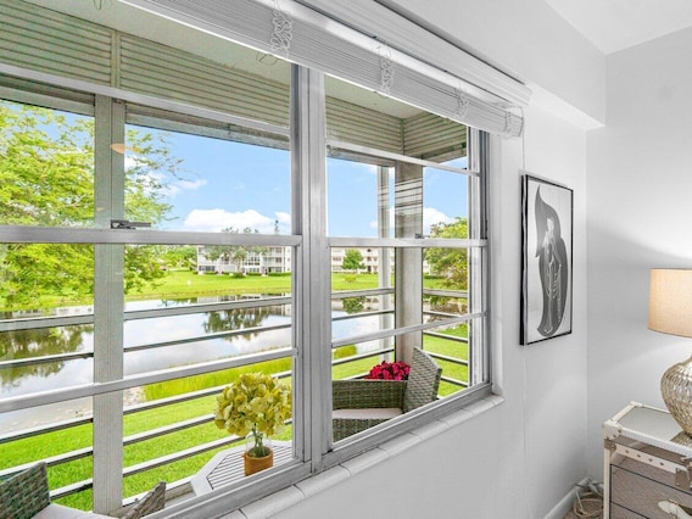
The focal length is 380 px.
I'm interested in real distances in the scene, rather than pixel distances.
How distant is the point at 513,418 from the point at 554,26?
2.07 m

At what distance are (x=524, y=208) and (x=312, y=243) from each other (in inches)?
51.7

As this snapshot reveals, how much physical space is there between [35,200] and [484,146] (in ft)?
5.94

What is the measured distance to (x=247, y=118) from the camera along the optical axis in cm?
117

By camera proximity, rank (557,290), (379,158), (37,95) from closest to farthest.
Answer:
(37,95) → (379,158) → (557,290)

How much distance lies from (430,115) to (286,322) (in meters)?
1.10

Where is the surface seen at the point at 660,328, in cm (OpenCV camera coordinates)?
(155, 34, 184)

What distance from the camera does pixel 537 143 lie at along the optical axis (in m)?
2.12

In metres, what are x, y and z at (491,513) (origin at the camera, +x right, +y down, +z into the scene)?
(0.69, 1.21, 1.79)

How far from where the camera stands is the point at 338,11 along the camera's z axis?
1132mm

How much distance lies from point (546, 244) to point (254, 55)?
71.4 inches

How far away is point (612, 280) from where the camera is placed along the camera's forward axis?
241cm

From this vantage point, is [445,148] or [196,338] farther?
[445,148]

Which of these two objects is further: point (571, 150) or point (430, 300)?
point (571, 150)

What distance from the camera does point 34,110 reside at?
86 cm

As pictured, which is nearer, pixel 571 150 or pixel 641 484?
pixel 641 484

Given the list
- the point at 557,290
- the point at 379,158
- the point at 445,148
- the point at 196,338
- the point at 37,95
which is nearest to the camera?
the point at 37,95

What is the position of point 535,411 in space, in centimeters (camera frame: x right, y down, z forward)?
(105, 84, 208)

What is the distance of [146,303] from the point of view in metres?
1.01

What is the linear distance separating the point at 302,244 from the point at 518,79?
1.37 metres

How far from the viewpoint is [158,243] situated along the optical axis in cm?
100

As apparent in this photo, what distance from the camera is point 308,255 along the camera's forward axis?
1.26 metres

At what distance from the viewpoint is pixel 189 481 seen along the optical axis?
1066 millimetres
